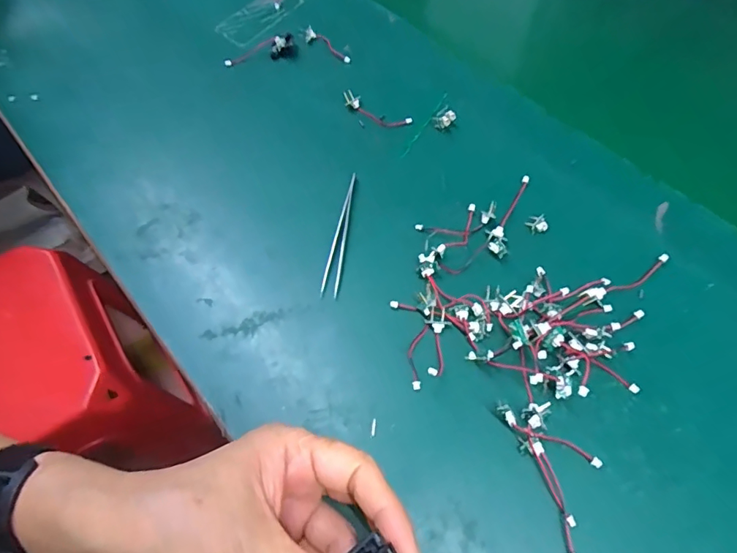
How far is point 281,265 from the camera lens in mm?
350

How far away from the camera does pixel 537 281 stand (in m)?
0.32

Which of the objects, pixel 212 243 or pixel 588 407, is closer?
pixel 588 407

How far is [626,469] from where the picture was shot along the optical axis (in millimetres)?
273

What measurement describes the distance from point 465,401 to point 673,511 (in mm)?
120

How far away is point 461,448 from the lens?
10.97 inches

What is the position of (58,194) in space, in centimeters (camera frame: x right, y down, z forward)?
(-26.5, -7.0, 39.8)

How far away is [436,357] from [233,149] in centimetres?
27.3

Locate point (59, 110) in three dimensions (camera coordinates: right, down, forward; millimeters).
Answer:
(-303, -162, 457)

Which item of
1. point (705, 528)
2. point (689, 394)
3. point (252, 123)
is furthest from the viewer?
point (252, 123)

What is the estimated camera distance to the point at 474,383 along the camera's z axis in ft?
0.96

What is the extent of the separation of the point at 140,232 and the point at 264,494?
0.795ft

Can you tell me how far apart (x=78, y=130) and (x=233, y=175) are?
0.17m

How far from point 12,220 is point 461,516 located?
1.53m

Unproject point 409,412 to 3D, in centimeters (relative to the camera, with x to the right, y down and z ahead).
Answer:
(2.4, 8.1, 28.9)

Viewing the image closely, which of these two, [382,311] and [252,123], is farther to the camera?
[252,123]

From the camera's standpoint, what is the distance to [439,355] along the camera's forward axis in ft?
0.99

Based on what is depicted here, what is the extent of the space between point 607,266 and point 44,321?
69.3 cm

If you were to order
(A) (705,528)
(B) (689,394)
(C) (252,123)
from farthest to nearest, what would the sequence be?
(C) (252,123), (B) (689,394), (A) (705,528)

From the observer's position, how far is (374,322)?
1.042 feet

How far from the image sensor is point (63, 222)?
52.54 inches

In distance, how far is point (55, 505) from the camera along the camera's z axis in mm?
213

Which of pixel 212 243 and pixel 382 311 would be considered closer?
pixel 382 311
